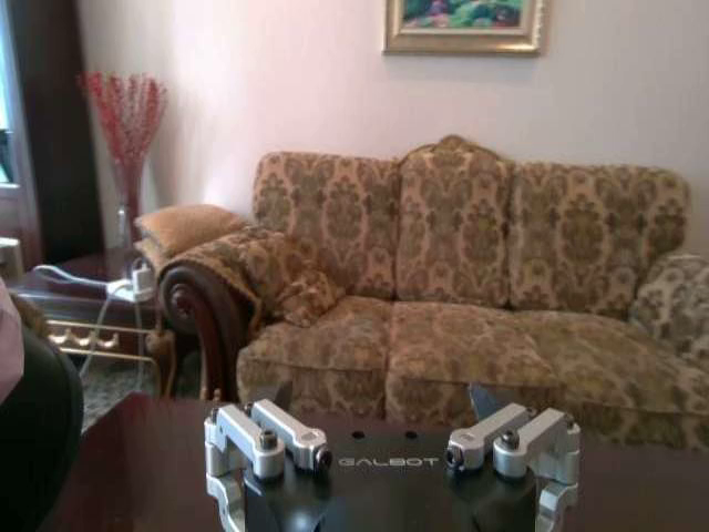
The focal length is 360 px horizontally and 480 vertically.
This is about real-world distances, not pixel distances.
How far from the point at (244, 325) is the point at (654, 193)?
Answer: around 5.9 ft
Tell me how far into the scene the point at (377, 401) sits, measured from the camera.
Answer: around 3.9 ft
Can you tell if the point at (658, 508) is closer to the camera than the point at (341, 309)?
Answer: yes
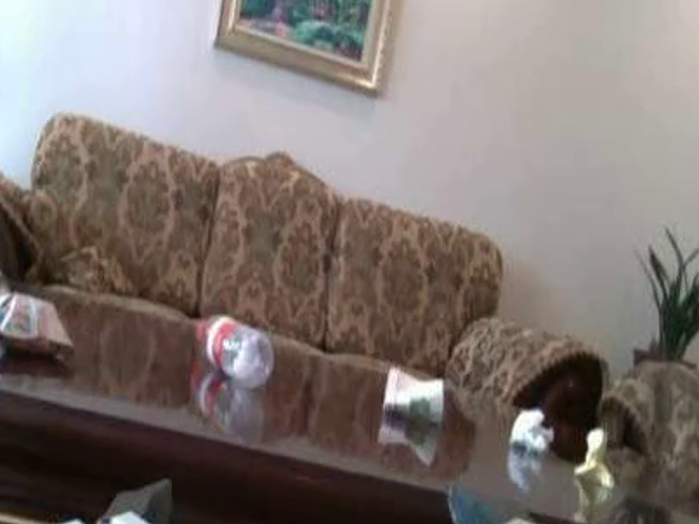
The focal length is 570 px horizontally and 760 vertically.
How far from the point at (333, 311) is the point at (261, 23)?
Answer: around 3.6 ft
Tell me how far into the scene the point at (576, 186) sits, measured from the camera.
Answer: around 9.8 ft
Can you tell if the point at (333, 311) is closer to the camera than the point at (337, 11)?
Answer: yes
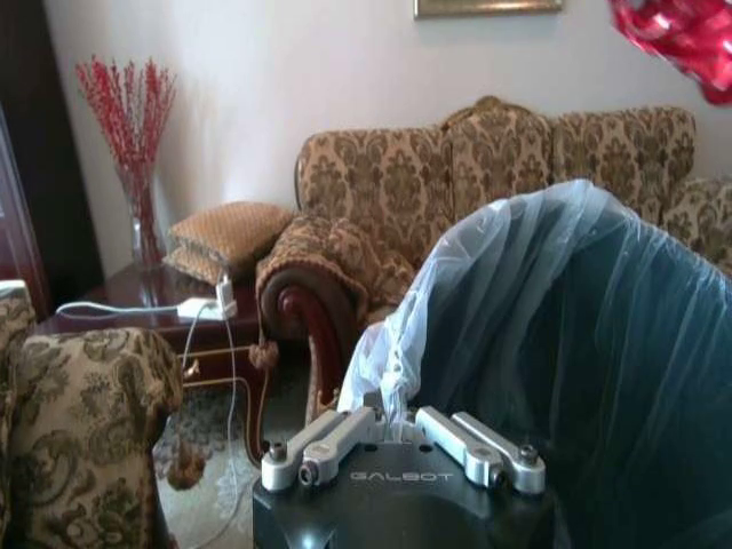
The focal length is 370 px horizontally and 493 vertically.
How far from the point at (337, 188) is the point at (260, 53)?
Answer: around 2.3 ft
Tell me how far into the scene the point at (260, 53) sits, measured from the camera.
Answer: around 6.2 ft
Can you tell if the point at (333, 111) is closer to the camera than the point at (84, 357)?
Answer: no
